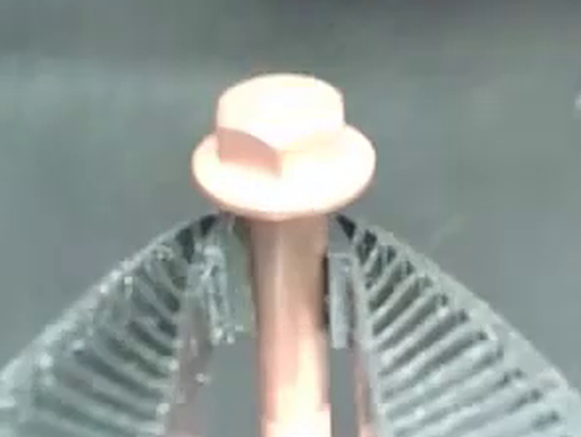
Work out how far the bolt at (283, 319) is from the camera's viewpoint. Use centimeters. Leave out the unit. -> 12.2
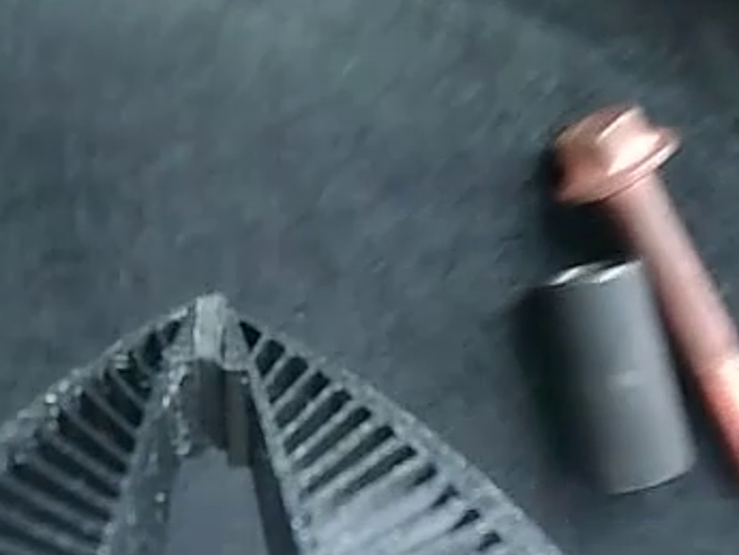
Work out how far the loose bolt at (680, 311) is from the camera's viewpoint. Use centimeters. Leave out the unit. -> 16.3
